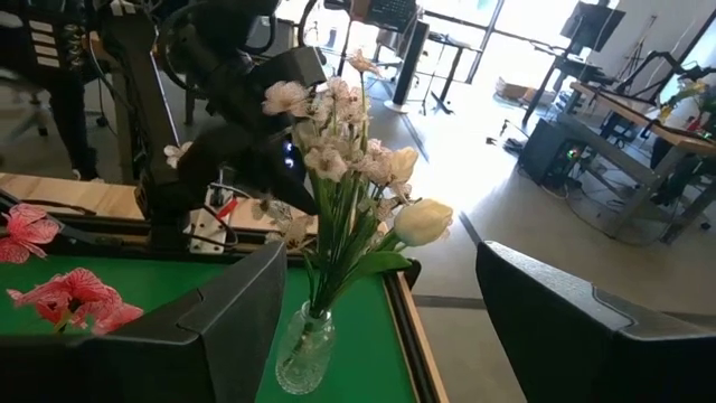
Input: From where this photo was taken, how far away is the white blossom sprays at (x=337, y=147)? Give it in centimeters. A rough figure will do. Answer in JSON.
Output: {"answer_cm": 31}
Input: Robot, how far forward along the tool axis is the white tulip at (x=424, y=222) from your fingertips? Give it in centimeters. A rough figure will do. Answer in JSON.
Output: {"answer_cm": 15}
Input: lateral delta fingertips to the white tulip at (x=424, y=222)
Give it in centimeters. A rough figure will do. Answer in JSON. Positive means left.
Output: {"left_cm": -4}
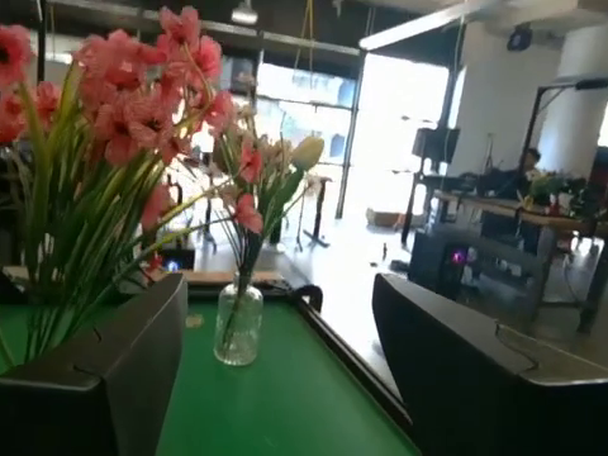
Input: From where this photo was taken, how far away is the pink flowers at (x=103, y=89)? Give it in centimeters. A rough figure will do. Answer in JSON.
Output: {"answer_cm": 22}
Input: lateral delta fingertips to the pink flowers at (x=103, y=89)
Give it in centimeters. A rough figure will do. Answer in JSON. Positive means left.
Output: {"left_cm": 9}
